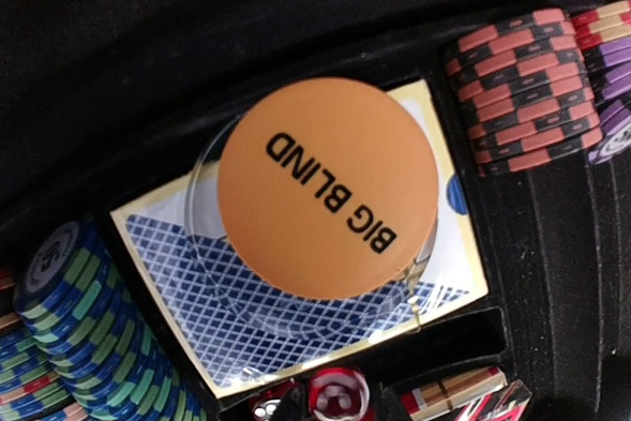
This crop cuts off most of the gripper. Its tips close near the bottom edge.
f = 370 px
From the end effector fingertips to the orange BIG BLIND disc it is 6 cm.
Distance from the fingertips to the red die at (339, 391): 1 cm.
